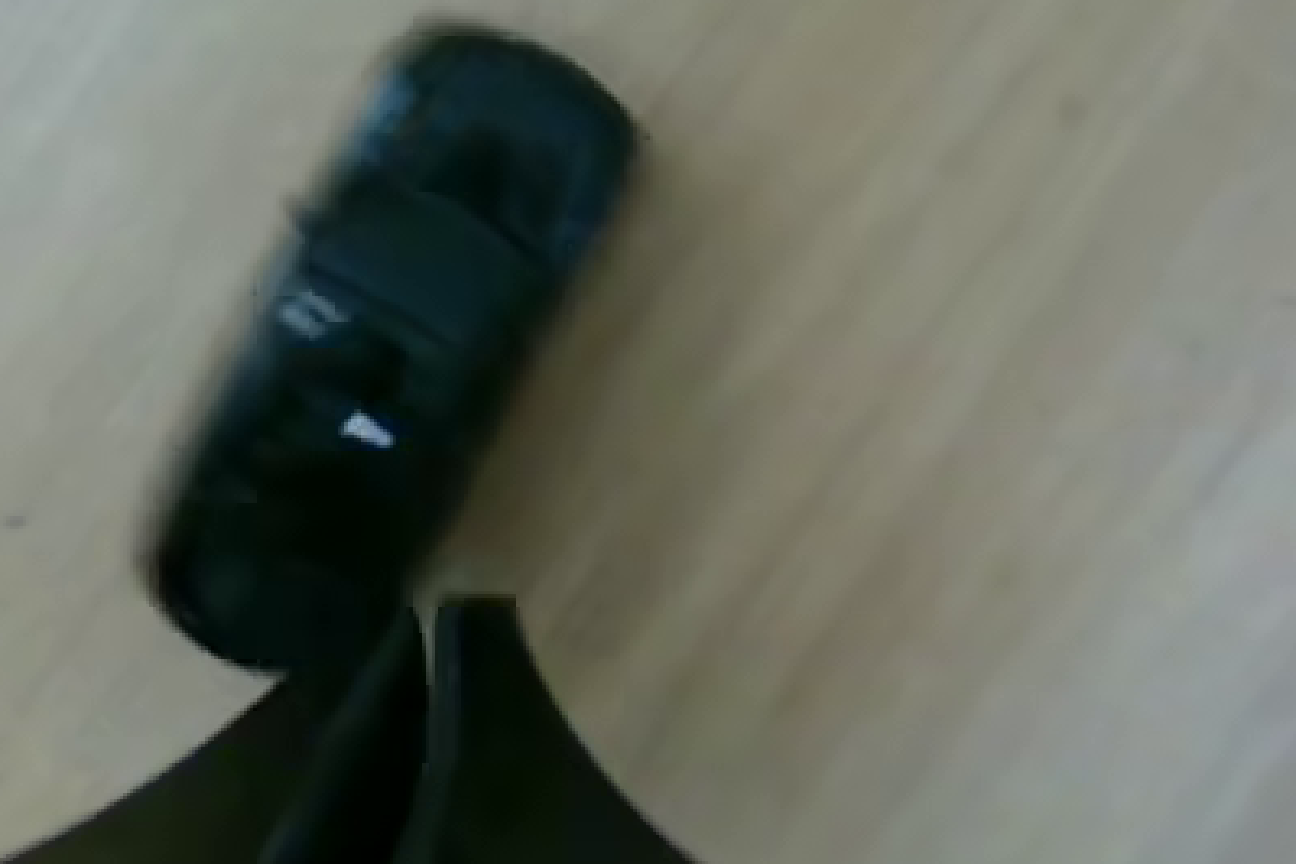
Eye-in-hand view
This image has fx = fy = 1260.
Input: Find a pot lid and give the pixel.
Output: not visible
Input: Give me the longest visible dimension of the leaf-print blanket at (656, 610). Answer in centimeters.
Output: not visible
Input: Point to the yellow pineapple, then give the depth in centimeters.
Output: not in the image
Input: Point to the car.
Output: (391, 349)
